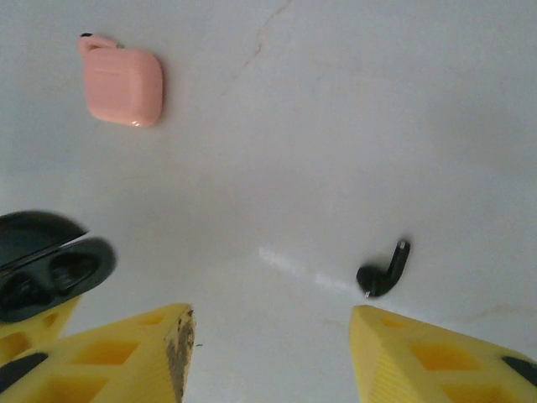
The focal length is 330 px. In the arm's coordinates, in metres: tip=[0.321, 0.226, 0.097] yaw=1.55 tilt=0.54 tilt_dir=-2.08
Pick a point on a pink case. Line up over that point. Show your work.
Pink case: at (123, 84)
Going straight down, the gripper lands at: (348, 236)
Gap right in the image: about -0.131 m
Gap up in the image: about 0.077 m
Image right, in the arm's axes = (cos(yaw), sin(yaw)) = (cos(1.55), sin(1.55)) = (0.021, 1.000)
Image up, in the arm's axes = (-sin(yaw), cos(yaw)) = (-1.000, 0.021)
Move = gap right * image right + gap up * image up = -0.131 * (0.021, 1.000) + 0.077 * (-1.000, 0.021) = (-0.080, -0.129) m
Target = tip + move = (0.321, 0.226) + (-0.080, -0.129) = (0.241, 0.097) m
Length of the move = sqrt((-0.080)^2 + (-0.129)^2) = 0.152 m
Lined up before the move (within 0.02 m)? 0.152 >= 0.02, so no
